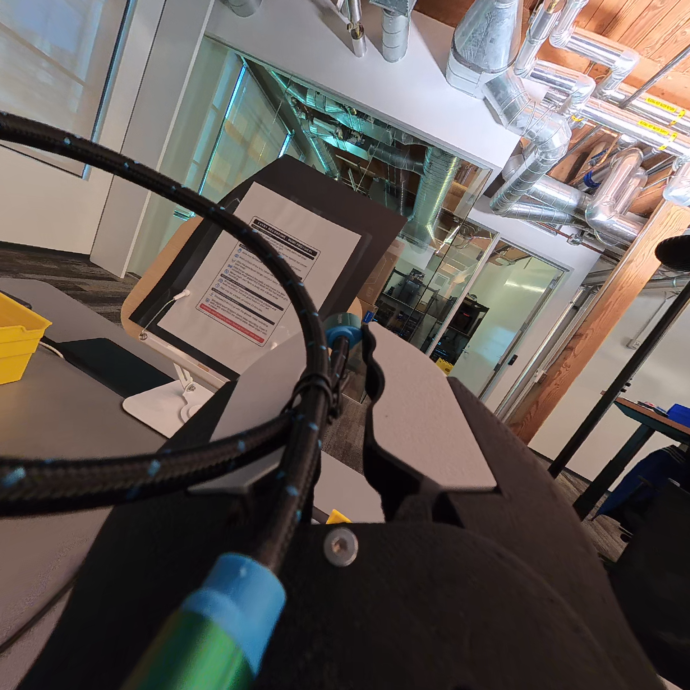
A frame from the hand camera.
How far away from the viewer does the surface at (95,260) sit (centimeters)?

Around 298.9 cm

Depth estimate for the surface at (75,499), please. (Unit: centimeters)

Around 4.1 cm

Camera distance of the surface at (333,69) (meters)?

Around 2.485 m

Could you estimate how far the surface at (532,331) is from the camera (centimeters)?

Around 371.7 cm

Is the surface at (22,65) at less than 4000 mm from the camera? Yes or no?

Yes

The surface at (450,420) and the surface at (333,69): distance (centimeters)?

Around 339.0 cm

